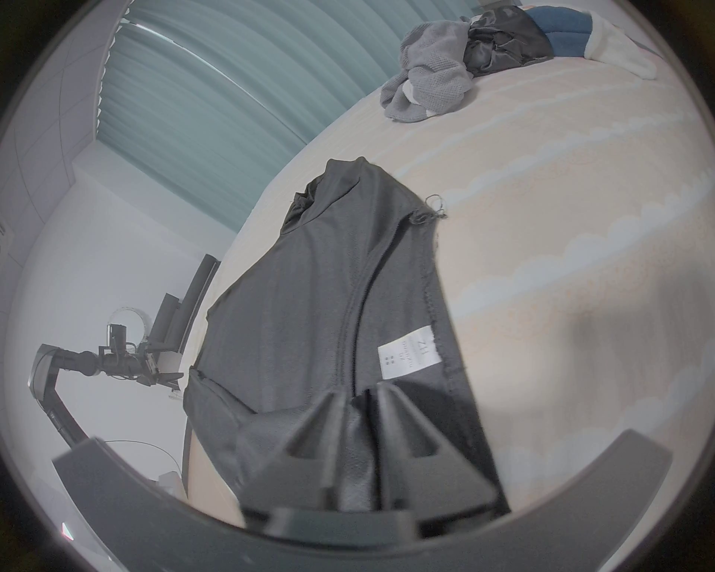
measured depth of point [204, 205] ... 179.0 cm
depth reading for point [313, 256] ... 20.6 cm
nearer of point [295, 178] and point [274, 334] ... point [274, 334]
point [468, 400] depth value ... 6.8 cm
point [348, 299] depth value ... 14.0 cm
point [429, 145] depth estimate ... 16.9 cm
